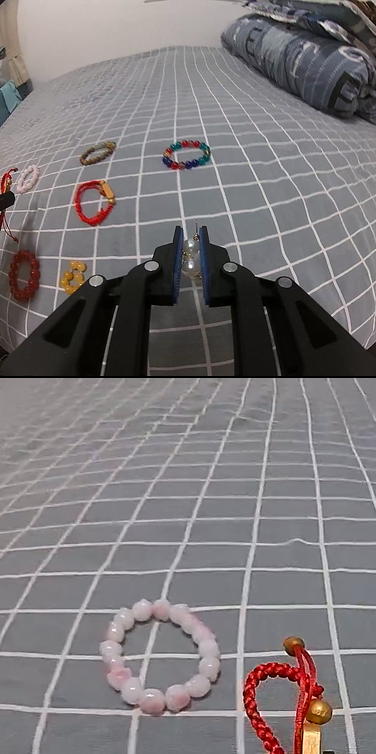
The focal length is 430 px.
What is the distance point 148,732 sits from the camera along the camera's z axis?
184 millimetres

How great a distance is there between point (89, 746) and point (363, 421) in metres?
0.538

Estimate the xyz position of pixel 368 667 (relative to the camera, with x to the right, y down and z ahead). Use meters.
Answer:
(0.090, 0.050, 0.196)

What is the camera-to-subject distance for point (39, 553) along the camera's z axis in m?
0.323

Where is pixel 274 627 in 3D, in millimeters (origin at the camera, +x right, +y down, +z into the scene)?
(47, 33, 228)

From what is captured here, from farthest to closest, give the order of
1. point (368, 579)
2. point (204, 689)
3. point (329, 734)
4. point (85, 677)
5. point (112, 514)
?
point (112, 514) → point (368, 579) → point (85, 677) → point (204, 689) → point (329, 734)

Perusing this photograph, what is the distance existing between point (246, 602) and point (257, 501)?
5.23 inches

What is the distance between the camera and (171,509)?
0.355 m

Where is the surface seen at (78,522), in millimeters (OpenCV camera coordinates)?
(-94, -40, 356)

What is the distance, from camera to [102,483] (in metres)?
0.416

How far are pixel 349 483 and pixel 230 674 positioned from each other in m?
0.251

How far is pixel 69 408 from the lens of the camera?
69.5cm

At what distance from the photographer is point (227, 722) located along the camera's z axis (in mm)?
183

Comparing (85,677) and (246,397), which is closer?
(85,677)

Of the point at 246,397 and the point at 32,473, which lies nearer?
the point at 32,473

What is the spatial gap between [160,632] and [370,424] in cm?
46.2

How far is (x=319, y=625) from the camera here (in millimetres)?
224

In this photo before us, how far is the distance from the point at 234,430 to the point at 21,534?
28.7 centimetres

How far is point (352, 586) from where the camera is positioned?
0.251m

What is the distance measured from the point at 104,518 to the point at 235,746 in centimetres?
23.5

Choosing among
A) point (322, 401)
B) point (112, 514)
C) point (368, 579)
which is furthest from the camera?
point (322, 401)

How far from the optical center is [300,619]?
23.1 cm

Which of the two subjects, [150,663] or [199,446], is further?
[199,446]
